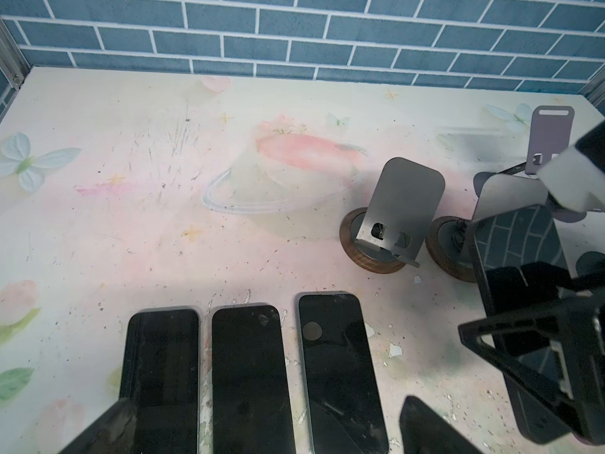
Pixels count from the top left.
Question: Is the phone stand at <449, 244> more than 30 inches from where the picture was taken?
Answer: no

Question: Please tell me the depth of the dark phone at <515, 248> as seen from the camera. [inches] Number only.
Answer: 8.5

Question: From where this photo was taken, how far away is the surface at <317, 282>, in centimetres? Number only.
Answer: 32.7

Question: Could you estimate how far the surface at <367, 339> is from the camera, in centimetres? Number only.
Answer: 29.5

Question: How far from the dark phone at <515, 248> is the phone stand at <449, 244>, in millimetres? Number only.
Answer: 171

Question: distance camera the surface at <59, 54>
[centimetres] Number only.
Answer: 47.1

